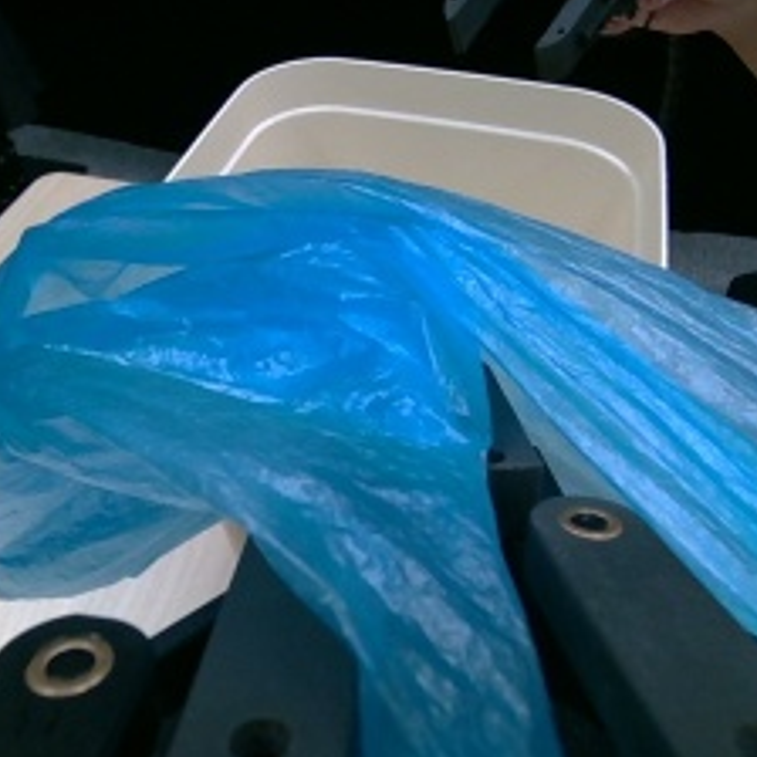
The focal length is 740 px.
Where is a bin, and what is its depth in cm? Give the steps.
Position in the image: (427, 126)
Endpoints: (222, 107), (665, 184)
Size in pixels = sqrt((665 - 222)^2 + (184 - 107)^2) = 450 px
Real size: about 17.7 cm
Depth = focal length * real size / size in pixels = 740 * 17.7 / 450 = 29.1 cm
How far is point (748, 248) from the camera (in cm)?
159.8
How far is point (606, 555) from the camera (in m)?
0.07
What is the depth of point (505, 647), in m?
0.07
